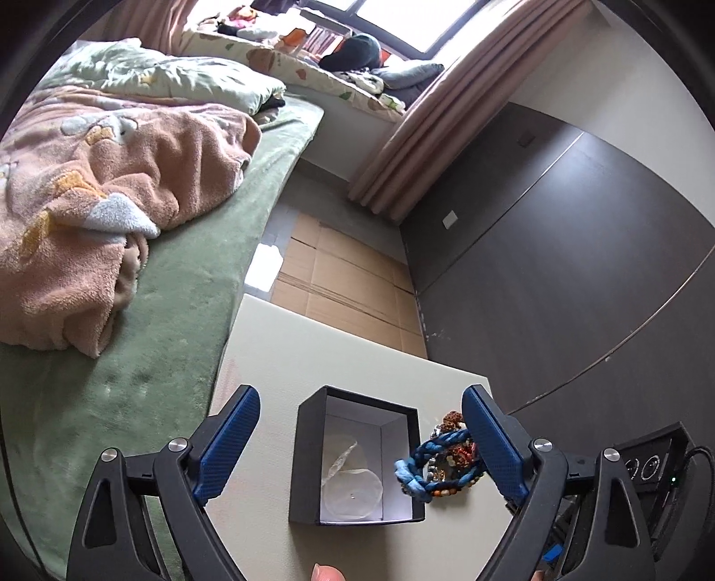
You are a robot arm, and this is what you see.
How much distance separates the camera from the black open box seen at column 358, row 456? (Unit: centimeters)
25.5 cm.
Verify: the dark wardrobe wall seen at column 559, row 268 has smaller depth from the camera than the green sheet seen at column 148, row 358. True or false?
False.
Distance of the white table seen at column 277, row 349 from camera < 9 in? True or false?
False.
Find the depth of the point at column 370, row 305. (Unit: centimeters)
116.5 cm.
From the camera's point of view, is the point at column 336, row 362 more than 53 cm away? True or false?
False.
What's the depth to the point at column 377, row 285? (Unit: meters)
1.282 m.
